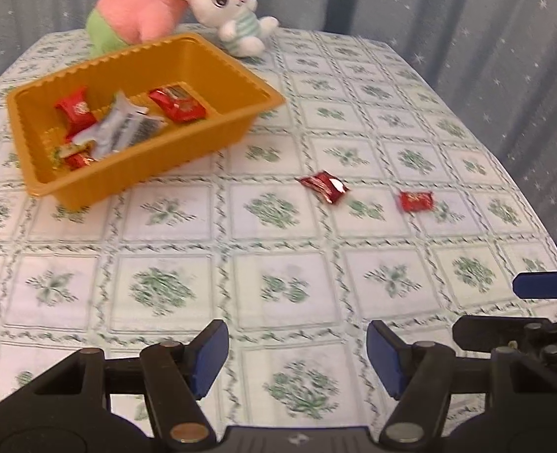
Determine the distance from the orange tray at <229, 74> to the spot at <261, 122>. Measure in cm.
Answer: roughly 7.4 cm
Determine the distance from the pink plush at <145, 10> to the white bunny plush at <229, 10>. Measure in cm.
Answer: roughly 13.4 cm
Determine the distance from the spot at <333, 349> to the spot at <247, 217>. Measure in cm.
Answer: roughly 14.8 cm
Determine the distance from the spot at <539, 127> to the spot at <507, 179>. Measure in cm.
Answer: roughly 72.2 cm
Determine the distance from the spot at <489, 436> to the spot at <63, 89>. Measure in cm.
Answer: roughly 49.3 cm
